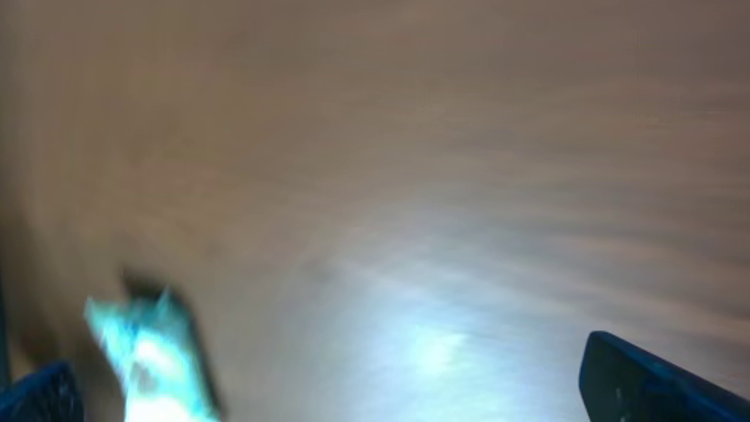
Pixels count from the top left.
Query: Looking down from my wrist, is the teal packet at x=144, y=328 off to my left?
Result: yes
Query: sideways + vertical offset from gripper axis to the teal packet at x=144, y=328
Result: 133mm left, 173mm down
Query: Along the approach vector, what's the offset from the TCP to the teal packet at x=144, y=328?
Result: about 235mm
